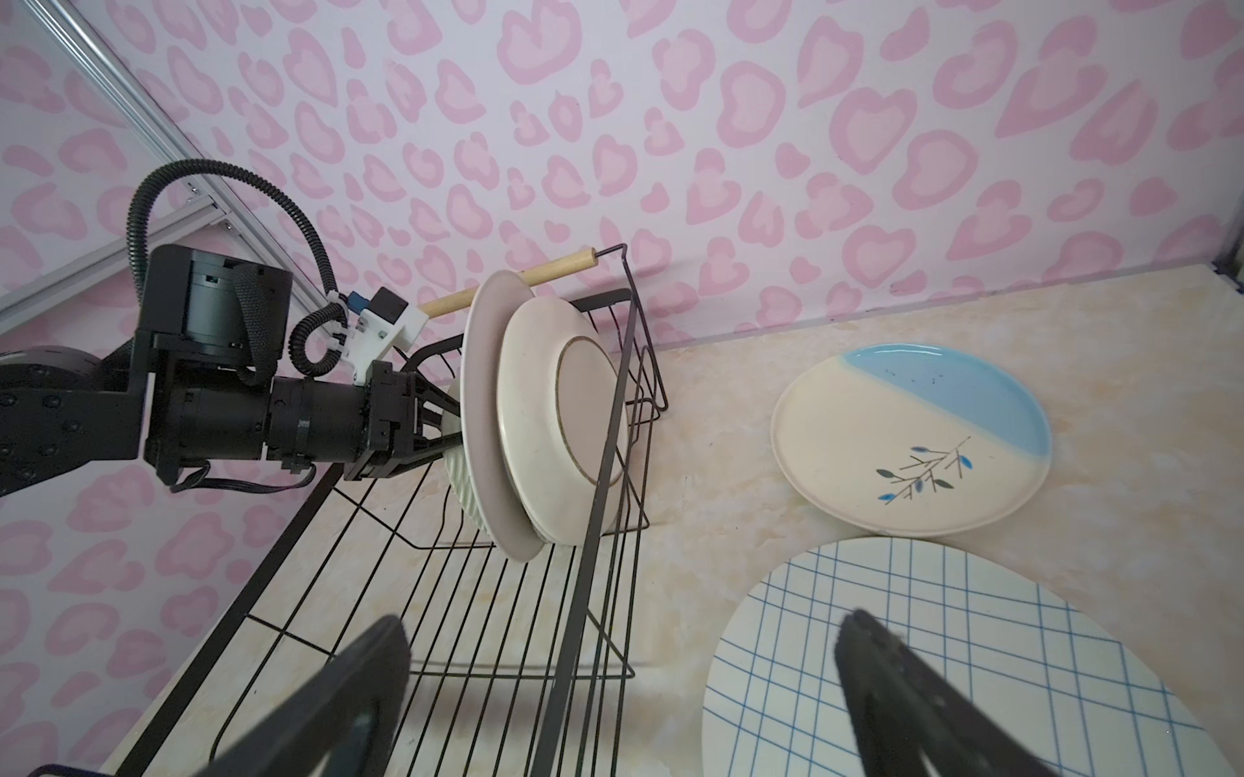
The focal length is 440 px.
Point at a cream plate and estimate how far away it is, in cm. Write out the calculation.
Pixel: (559, 376)
Edge pixels: (531, 520), (570, 303)
Apparent span = sqrt((570 - 531)**2 + (520 - 303)**2) = 220 px
Real span ~ 19.0 cm
Distance = focal length * real span / apparent span = 440 * 19.0 / 220 = 38.0 cm
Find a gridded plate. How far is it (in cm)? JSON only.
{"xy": [1025, 656], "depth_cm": 26.3}
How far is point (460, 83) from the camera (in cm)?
51.1
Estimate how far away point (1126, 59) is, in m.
0.354
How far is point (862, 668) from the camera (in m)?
0.079
